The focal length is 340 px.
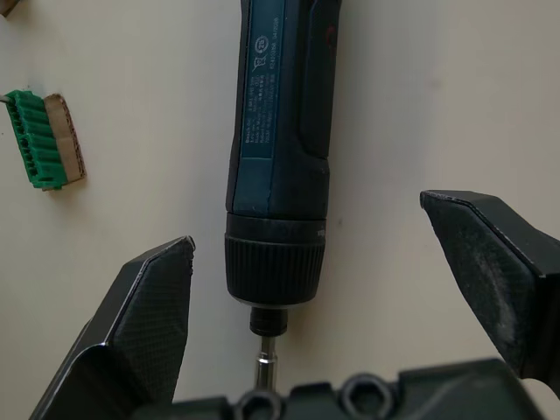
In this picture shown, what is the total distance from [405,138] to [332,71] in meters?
0.04

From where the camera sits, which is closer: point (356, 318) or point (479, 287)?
point (479, 287)

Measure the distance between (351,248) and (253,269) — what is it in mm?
42

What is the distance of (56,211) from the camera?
0.521ft

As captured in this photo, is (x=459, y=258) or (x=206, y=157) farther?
(x=206, y=157)

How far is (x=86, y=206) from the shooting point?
6.16 inches

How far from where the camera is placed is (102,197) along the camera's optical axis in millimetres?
155

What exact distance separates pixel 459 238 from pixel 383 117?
0.220 feet

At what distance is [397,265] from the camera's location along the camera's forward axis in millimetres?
133

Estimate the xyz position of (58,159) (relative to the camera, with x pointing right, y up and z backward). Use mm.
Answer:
(-102, 22, -156)

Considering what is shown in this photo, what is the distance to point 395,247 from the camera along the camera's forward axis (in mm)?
134

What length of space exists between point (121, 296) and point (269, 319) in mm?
69

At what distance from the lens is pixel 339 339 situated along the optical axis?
138mm

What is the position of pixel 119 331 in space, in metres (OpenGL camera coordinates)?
(-0.030, -0.023, -0.063)

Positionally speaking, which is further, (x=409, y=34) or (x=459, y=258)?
(x=409, y=34)

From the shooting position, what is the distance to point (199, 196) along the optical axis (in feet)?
0.48

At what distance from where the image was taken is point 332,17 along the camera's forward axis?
11.9cm

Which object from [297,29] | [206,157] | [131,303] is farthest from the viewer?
[206,157]

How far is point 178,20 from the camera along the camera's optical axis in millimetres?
146

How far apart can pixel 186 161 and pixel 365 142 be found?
0.246ft

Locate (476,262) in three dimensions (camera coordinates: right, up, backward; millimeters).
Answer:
(44, -12, -76)

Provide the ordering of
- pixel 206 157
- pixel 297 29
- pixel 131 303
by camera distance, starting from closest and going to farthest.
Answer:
1. pixel 131 303
2. pixel 297 29
3. pixel 206 157
